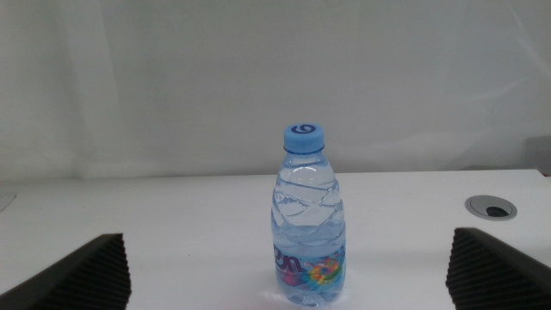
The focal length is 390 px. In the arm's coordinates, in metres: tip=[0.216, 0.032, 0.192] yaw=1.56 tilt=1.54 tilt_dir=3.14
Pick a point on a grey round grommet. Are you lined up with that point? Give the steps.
Grey round grommet: at (491, 207)
Where the gripper would land if lowered vertically: below the picture
Error right in the picture: about 0.247 m
Error up in the picture: about 0.330 m
Picture right, in the arm's axes = (cos(yaw), sin(yaw)) = (cos(1.56), sin(1.56)) = (0.011, 1.000)
Picture up, in the arm's axes = (-sin(yaw), cos(yaw)) = (-1.000, 0.011)
Move = error right * picture right + error up * picture up = 0.247 * (0.011, 1.000) + 0.330 * (-1.000, 0.011) = (-0.327, 0.251) m
Target = tip + move = (0.216, 0.032) + (-0.327, 0.251) = (-0.111, 0.283) m
Length of the move = sqrt((-0.327)^2 + 0.251^2) = 0.412 m
Lined up (within 0.02 m)? 0.412 >= 0.02, so no
